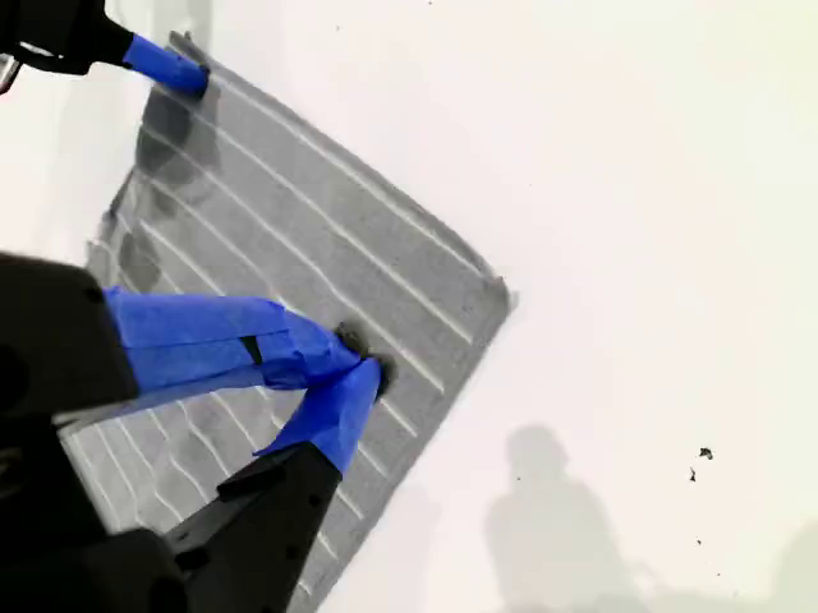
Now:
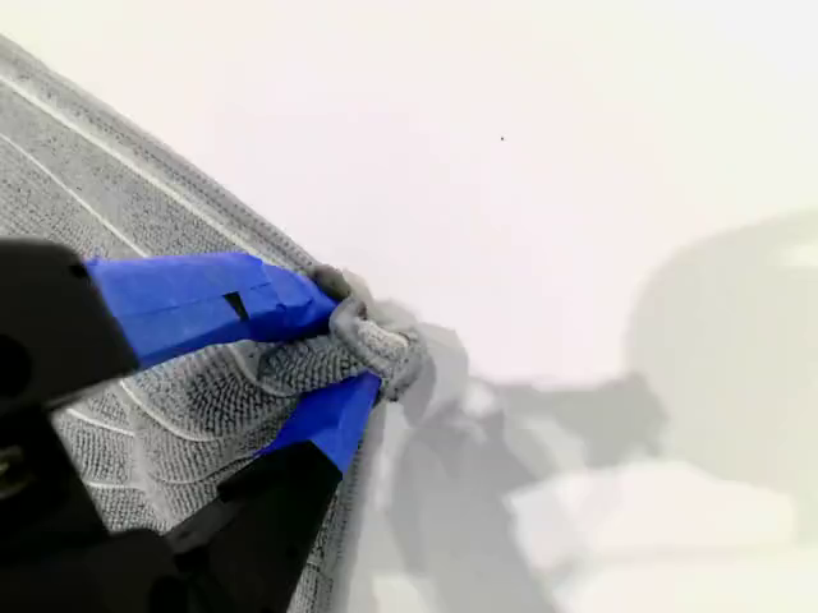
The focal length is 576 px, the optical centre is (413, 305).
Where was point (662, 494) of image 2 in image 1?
[605, 440]
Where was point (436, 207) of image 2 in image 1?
[506, 252]
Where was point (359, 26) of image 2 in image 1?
[487, 154]
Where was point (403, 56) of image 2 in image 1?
[506, 172]
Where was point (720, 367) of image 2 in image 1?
[646, 358]
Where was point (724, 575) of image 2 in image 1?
[636, 501]
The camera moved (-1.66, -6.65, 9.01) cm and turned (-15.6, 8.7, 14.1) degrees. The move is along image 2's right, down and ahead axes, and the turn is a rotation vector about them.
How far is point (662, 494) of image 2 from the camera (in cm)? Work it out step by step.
In image 1: (605, 440)
Lens distortion: small
With the camera's turn undone = (605, 440) rotated by (15.6, -8.7, -14.1) degrees = (517, 243)
Shift in y = 243 - 494 = -251 px
Pixels from centre = 243 - 305 = -62 px
Depth = (focal length · move down - pixels from centre · move ahead) / shift = (576 · (-6.65) - (-62) · 9.01) / (-251) = (-3830.4 - (-558.62)) / (-251) = -3271.78 / (-251) = 13.0 cm
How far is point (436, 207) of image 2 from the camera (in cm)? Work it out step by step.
In image 1: (506, 252)
Lens distortion: small
With the camera's turn undone = (506, 252) rotated by (15.6, -8.7, -14.1) degrees = (385, 77)
Shift in y = 77 - 207 = -130 px
Pixels from centre = 77 - 305 = -228 px
Depth = (focal length · move down - pixels from centre · move ahead) / shift = (576 · (-6.65) - (-228) · 9.01) / (-130) = (-3830.4 - (-2054.28)) / (-130) = -1776.12 / (-130) = 13.7 cm
